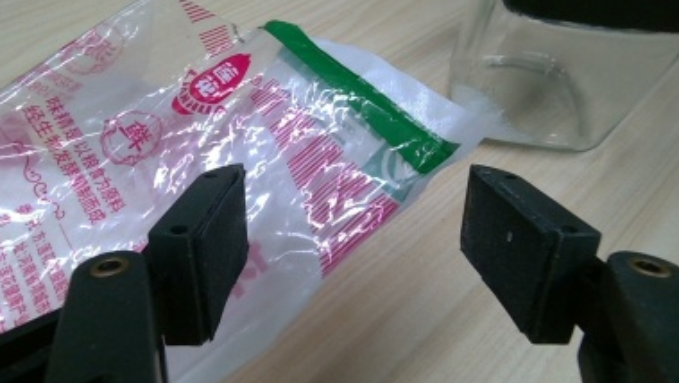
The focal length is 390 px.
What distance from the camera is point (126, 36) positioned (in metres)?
0.123

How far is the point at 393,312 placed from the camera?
143 mm

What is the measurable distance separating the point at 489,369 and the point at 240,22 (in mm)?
229

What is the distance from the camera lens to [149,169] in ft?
0.379

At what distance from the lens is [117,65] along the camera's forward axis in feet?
0.404

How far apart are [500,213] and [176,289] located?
0.068 metres

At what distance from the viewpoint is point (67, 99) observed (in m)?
0.116

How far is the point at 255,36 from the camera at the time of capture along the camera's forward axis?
13.5cm

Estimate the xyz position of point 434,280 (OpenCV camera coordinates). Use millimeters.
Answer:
(37, 34, 151)

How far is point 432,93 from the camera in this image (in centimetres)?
11.4

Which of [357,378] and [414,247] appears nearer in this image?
[357,378]

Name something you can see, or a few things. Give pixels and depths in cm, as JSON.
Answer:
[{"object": "snack packet", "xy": [174, 147], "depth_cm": 11.8}]

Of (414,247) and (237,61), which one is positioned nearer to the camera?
(237,61)

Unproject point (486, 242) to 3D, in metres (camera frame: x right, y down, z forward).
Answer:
(0.035, 0.012, 0.093)

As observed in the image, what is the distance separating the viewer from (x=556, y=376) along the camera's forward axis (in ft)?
0.436

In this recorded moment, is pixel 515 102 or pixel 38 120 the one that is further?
pixel 515 102

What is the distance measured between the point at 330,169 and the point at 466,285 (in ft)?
0.255

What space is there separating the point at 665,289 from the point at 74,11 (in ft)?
1.025
